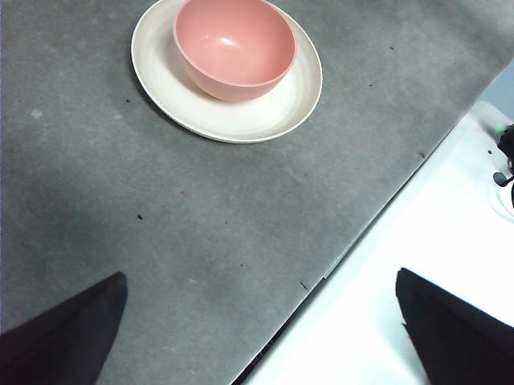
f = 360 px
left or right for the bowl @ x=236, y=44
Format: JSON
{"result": "left"}
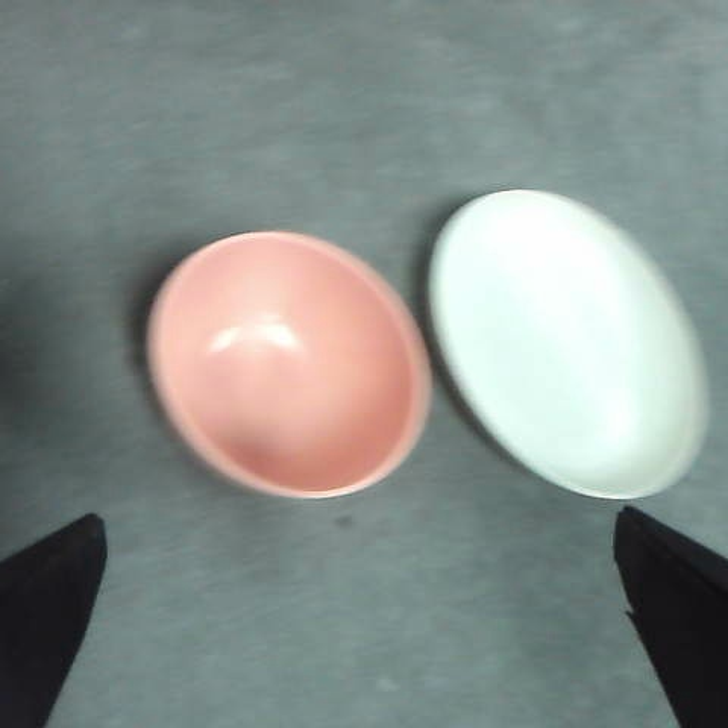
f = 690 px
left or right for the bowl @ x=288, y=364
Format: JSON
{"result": "left"}
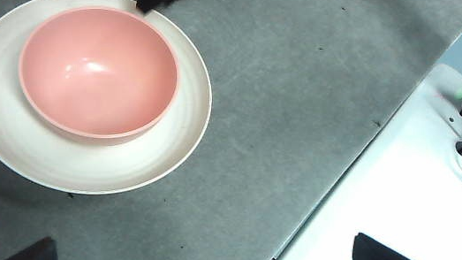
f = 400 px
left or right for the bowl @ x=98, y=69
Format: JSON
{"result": "left"}
